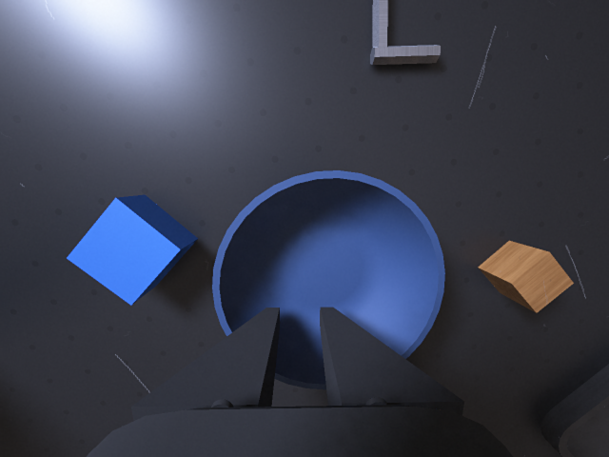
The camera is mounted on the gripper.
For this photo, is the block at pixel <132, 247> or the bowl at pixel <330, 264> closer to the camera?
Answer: the block
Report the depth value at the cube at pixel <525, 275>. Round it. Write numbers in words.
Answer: five inches
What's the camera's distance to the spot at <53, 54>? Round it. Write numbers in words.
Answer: four inches
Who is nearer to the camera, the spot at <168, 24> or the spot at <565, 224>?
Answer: the spot at <168, 24>
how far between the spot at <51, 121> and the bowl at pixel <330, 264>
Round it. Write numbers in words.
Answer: six inches
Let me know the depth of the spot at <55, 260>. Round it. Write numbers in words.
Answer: five inches
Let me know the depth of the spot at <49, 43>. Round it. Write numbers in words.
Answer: four inches
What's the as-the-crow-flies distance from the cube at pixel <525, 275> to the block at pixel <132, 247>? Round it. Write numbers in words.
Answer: seven inches
